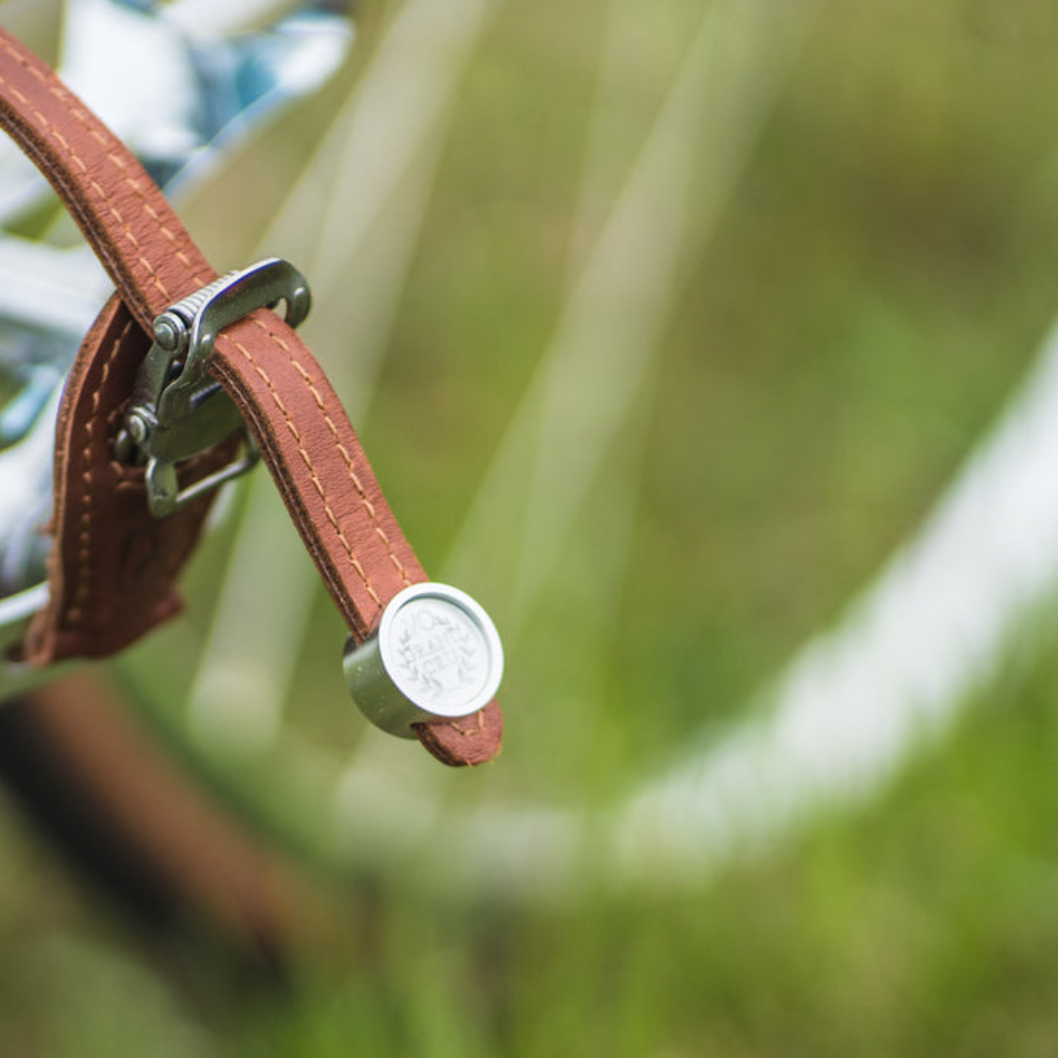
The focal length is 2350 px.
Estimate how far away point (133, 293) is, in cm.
30.5
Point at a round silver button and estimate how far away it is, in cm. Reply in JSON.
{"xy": [425, 660], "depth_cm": 28.6}
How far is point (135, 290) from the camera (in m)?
0.30
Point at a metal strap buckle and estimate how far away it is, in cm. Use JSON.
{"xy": [188, 384], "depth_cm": 30.4}
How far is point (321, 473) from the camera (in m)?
0.29
